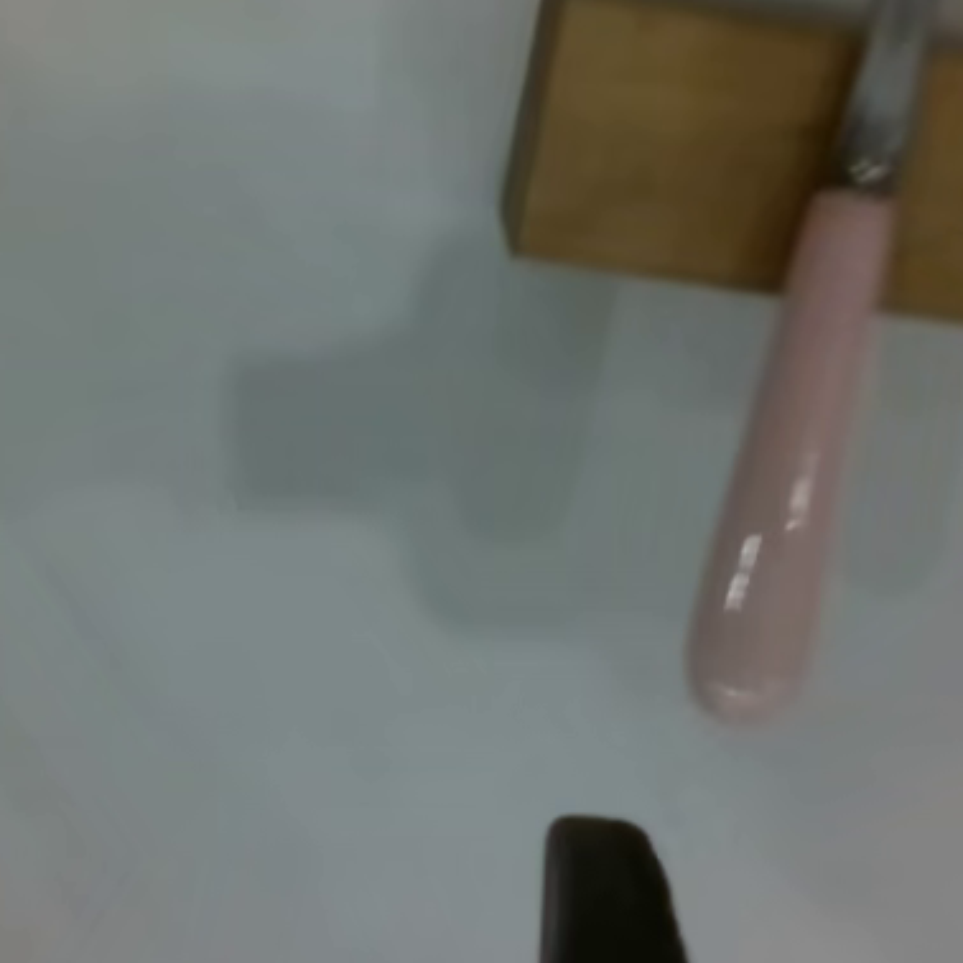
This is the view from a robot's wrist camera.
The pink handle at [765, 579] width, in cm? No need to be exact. 1
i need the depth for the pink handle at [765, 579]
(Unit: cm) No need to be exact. 18
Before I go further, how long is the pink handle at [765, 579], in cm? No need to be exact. 6
